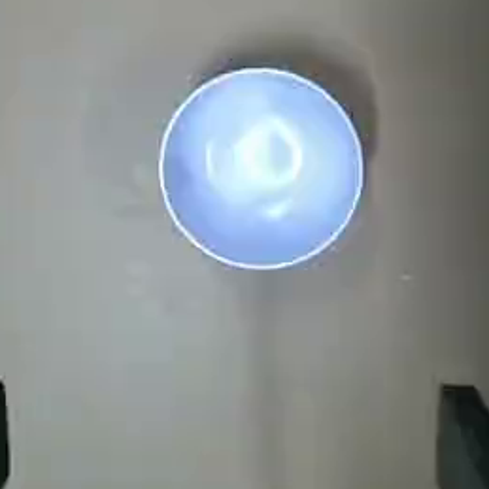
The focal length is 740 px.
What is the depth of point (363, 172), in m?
0.53
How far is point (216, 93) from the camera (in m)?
0.51
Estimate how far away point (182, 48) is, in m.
0.52
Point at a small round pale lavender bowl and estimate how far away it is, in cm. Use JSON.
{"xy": [263, 168], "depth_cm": 51.4}
